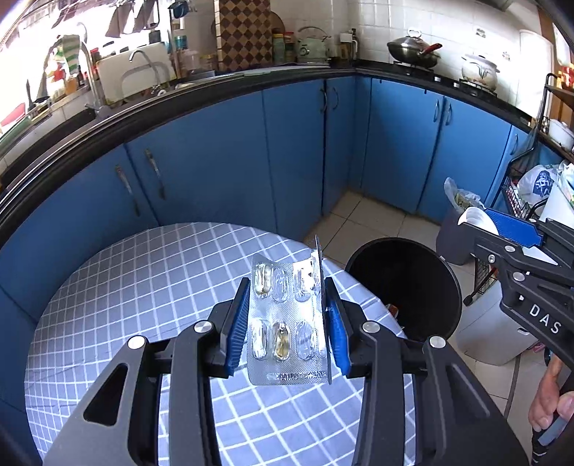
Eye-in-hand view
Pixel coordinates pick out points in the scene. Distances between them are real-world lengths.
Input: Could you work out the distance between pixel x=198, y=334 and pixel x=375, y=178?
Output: Best guess: 133.4 centimetres.
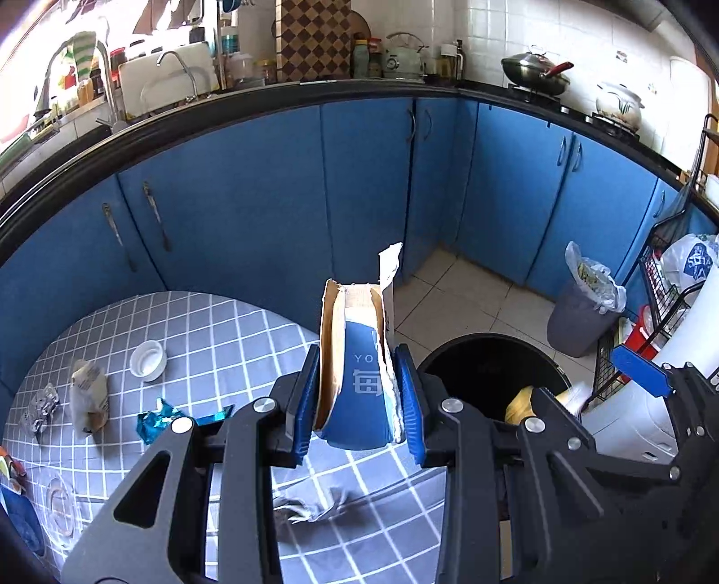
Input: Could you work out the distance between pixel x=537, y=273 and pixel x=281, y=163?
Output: Best guess: 109.5 centimetres.
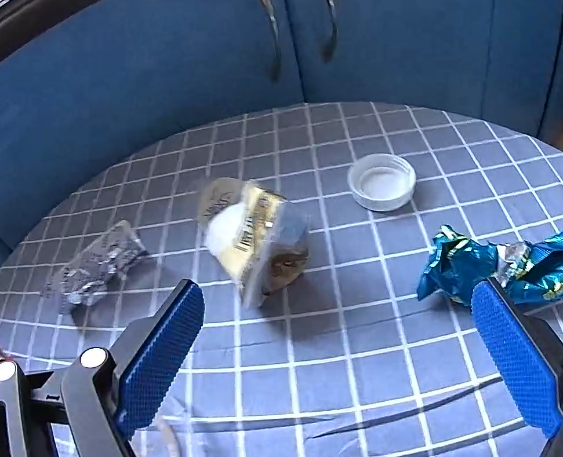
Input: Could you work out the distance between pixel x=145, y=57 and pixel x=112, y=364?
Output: Best guess: 27.0 centimetres.
